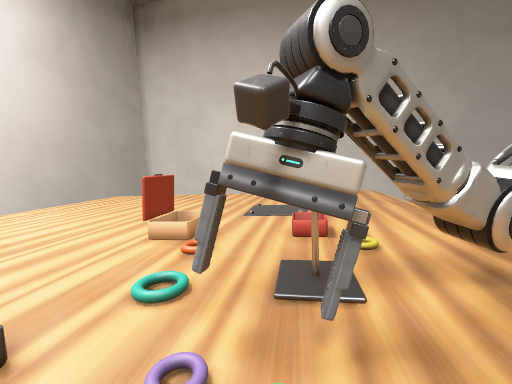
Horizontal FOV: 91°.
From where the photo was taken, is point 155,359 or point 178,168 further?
point 178,168

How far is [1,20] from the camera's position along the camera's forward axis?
1.574m

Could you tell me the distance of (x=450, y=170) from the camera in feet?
0.816

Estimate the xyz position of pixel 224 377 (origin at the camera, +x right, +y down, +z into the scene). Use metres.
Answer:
(-0.025, 0.146, 0.198)

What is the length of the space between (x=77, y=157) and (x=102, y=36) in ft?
4.021

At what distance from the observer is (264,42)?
8.697 ft

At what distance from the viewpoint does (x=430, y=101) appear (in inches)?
96.21

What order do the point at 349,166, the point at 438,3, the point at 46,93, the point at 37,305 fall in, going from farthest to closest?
the point at 438,3 → the point at 46,93 → the point at 37,305 → the point at 349,166

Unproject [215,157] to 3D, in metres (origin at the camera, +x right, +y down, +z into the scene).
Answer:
(-0.461, -0.393, 2.870)

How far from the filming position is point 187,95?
2.852 m

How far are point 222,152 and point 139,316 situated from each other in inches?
103.95

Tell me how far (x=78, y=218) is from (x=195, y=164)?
200.9 cm

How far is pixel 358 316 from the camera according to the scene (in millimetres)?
270

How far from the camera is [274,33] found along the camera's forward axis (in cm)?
262.5

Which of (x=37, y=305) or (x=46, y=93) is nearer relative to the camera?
(x=37, y=305)

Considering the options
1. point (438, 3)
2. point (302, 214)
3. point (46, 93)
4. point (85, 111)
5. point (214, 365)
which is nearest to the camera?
point (214, 365)

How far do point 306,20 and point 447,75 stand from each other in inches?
118.45

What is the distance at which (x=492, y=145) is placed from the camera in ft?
7.850

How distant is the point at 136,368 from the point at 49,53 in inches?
98.08

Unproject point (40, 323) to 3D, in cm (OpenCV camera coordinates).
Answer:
(-24.1, 14.7, 28.2)

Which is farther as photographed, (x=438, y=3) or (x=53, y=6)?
(x=438, y=3)

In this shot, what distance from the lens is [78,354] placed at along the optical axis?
231mm

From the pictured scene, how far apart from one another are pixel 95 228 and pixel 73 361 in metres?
0.634
